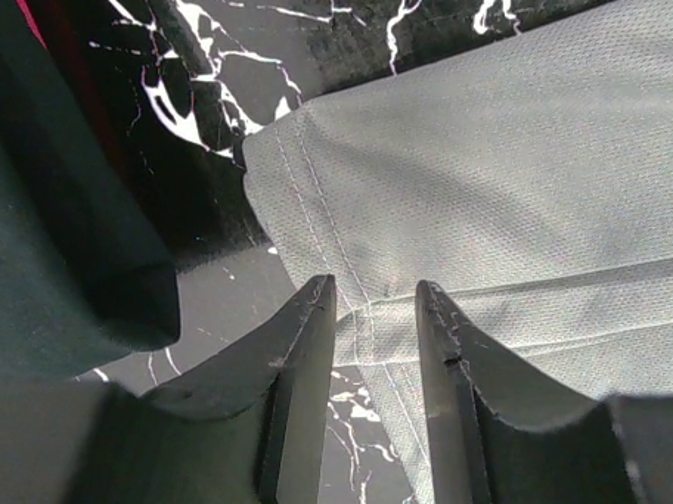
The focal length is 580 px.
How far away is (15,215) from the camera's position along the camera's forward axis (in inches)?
6.14

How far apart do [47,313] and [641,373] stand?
0.610ft

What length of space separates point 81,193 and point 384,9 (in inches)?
4.24

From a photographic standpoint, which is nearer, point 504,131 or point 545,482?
point 545,482

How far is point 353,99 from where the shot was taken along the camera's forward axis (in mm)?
167

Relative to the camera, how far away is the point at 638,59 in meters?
0.14

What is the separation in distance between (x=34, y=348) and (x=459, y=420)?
14.3 centimetres

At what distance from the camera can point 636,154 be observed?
15.7cm

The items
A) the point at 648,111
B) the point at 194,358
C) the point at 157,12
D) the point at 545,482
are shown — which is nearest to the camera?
the point at 545,482

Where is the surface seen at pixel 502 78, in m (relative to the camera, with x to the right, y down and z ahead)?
(0.047, -0.049, 0.156)

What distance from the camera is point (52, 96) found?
0.18 m

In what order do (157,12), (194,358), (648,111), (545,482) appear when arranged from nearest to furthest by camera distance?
(545,482)
(648,111)
(157,12)
(194,358)

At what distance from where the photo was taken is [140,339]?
0.18 meters

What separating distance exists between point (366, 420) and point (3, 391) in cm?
20.8

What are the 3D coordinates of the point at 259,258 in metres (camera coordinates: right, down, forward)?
(-0.028, 0.002, 0.215)

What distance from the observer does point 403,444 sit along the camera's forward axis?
23.3 cm

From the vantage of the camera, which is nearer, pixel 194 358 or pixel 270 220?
pixel 270 220

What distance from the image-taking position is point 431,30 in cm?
16.3

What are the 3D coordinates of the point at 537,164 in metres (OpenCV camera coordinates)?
(0.059, -0.026, 0.164)

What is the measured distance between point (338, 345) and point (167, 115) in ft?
0.33

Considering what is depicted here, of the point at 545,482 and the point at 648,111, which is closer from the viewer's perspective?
the point at 545,482

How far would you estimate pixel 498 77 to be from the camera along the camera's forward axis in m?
0.16
